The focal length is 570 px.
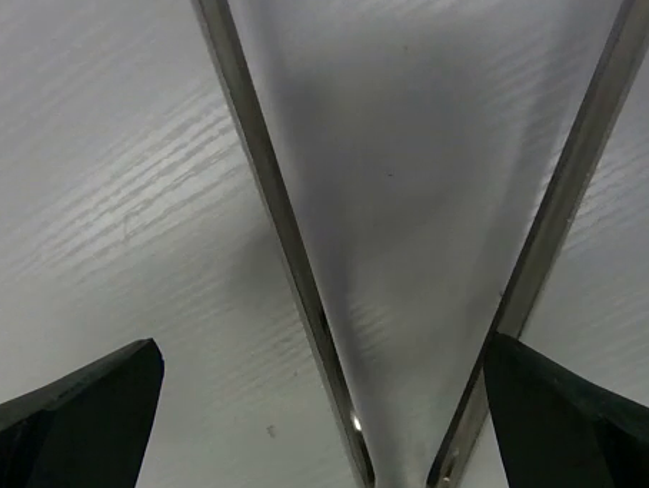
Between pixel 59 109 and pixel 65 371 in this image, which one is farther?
pixel 65 371

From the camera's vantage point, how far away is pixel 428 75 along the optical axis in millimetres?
151

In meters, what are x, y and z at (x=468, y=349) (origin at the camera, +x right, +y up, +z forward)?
(0.045, -0.033, 0.174)

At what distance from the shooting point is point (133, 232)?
175mm

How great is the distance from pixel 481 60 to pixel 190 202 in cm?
9.0

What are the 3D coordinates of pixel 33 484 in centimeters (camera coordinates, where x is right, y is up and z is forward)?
(-4.6, -3.8, 8.8)

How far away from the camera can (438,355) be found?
17.6 centimetres

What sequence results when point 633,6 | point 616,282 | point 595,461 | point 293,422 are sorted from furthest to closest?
point 293,422 → point 616,282 → point 633,6 → point 595,461

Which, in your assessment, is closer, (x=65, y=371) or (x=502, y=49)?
(x=502, y=49)

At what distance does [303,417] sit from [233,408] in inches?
0.96

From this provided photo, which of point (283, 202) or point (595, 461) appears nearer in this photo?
point (595, 461)

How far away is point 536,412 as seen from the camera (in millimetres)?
109

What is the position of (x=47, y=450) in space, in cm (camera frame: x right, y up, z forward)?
(-4.6, -3.4, 9.2)

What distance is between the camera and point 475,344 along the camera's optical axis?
17.3 cm

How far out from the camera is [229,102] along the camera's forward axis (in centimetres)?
15.9

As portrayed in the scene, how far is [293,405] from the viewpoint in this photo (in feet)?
0.620

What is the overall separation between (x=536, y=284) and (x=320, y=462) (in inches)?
3.80

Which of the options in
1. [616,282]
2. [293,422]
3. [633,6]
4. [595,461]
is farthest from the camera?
[293,422]

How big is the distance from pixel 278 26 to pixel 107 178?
67 mm

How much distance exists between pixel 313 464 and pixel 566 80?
146mm

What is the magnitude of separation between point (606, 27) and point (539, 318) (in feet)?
0.267

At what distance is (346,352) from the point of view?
0.179 metres

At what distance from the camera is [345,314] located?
17.5 centimetres
